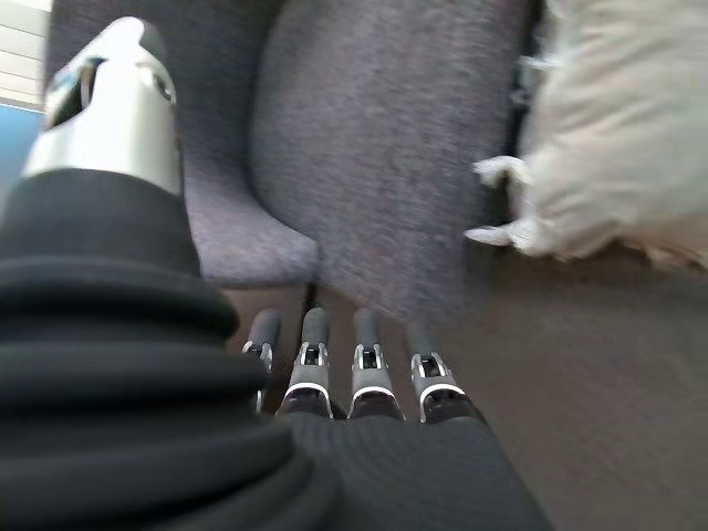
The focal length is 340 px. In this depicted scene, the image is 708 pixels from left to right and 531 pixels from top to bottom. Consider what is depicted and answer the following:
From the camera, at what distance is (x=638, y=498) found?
48.4 centimetres

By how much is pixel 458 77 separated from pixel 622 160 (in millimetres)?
165

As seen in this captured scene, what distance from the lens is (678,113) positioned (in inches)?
11.46

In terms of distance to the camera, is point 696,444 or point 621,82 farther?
point 696,444

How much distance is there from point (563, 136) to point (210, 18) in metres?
0.685

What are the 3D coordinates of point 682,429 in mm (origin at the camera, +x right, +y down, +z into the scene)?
(462, 241, 459)

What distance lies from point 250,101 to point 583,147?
652 millimetres

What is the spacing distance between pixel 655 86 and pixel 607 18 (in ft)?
0.230

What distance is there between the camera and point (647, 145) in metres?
0.298

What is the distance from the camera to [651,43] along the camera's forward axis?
0.283 metres

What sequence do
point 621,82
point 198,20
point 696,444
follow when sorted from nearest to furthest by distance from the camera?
1. point 621,82
2. point 696,444
3. point 198,20

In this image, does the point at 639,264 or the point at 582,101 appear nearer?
the point at 582,101

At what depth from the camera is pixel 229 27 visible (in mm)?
713

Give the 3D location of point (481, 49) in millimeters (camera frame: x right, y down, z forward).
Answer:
(154, -199, 355)

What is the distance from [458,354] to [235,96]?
0.713 meters

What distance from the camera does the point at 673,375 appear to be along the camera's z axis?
0.471 m

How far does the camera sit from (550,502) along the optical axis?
56.7 cm

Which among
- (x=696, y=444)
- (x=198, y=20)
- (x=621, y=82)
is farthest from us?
(x=198, y=20)

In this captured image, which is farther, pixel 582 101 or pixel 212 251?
pixel 212 251

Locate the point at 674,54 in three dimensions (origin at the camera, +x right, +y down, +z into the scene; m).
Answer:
(0.277, -0.154, 0.281)

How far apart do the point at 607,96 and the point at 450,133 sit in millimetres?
127

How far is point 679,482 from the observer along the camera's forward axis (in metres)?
0.454

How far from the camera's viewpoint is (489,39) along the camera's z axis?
0.355 m
